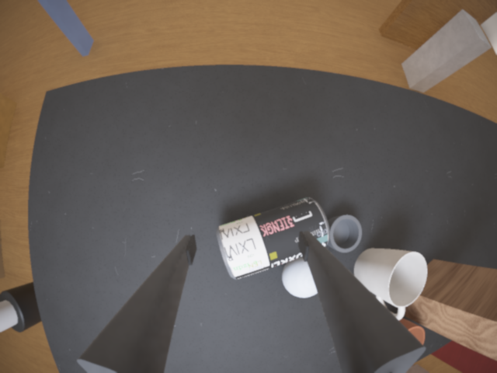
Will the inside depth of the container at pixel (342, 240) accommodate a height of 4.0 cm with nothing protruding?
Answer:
No.
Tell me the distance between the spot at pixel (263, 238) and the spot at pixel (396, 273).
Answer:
~22.5 cm.
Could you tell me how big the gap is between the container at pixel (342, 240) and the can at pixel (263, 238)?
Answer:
~1.0 cm.
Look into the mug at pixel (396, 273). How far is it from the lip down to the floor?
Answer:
~8.9 cm.
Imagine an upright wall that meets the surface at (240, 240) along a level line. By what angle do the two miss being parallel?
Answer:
~66°.
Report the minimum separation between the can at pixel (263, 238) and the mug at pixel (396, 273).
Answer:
~7.6 cm.
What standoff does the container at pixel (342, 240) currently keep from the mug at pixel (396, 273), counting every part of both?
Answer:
~2.9 cm.
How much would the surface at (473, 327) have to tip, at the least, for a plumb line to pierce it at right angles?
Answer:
~90°.
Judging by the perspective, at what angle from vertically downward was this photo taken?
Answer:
~8°.
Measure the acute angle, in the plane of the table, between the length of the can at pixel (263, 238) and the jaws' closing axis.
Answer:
~16°.
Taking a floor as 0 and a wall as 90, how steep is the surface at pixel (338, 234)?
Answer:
~0°.
